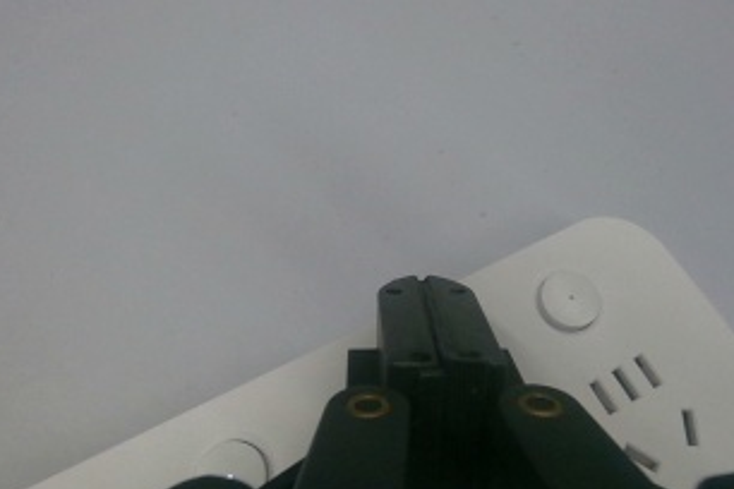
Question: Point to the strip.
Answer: (634, 396)

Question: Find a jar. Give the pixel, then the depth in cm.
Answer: not in view

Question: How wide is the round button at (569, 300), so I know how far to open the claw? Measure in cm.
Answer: 1.5 centimetres

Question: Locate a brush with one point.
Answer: not in this picture

